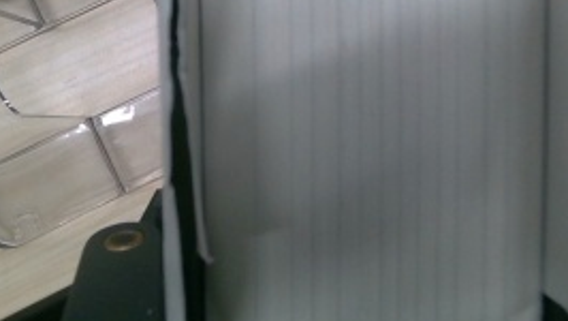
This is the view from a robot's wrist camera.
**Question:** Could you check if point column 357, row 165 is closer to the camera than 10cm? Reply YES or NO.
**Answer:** YES

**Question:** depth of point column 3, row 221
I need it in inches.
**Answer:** Estimated at 10.4in.

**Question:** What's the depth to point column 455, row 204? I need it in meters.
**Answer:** Close to 0.064m.

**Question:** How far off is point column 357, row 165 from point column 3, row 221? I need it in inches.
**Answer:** Roughly 10.4in in a straight line.

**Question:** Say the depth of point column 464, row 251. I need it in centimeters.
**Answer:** It's roughly 6.5cm from the lens.

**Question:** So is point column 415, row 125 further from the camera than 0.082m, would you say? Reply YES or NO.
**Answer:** NO

